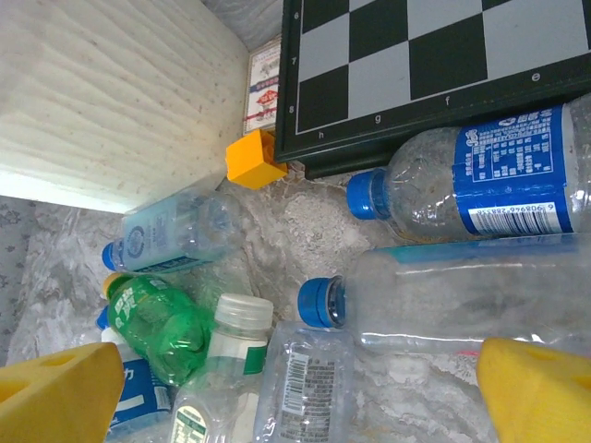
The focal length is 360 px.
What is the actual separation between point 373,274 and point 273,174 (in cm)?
14.5

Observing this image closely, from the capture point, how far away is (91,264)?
47.1 centimetres

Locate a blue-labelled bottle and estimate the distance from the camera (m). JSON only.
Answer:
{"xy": [499, 175], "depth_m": 0.152}

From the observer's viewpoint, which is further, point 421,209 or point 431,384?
point 431,384

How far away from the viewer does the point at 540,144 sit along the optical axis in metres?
0.143

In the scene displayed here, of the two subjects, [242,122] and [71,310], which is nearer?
[242,122]

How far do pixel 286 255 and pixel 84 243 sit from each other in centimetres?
35.6

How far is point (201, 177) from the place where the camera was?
32.5cm

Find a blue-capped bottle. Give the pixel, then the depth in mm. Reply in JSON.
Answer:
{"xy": [443, 295], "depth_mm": 160}

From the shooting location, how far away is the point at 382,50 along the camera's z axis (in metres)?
0.221

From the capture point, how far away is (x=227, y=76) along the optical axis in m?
0.311

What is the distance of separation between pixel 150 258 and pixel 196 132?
0.112 m

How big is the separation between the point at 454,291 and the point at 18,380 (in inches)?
5.99

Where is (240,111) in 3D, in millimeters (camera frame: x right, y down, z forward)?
(-51, -100, 325)

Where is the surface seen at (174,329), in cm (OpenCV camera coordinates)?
(-9.2, 8.1, 26.9)

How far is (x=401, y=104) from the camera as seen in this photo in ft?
0.677

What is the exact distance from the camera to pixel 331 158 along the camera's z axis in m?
0.247

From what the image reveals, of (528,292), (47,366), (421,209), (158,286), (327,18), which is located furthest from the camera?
(158,286)

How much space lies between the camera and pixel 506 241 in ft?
0.517
